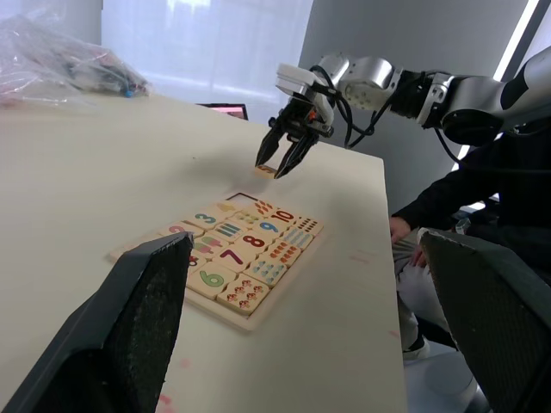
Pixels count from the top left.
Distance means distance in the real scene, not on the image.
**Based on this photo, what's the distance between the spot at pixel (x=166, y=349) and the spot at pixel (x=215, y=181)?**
The distance is about 37.0 centimeters.

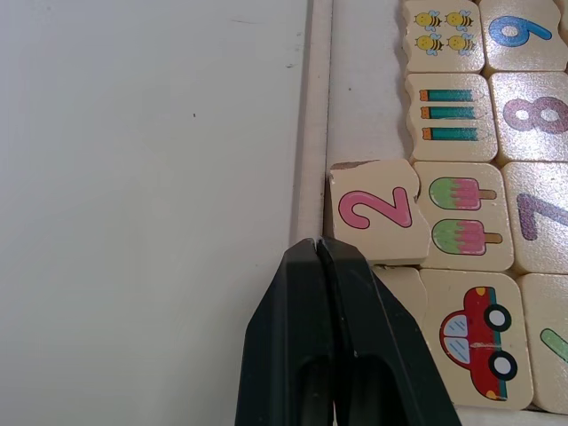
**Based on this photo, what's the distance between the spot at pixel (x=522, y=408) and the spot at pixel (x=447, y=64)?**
The distance is about 11.1 centimeters.

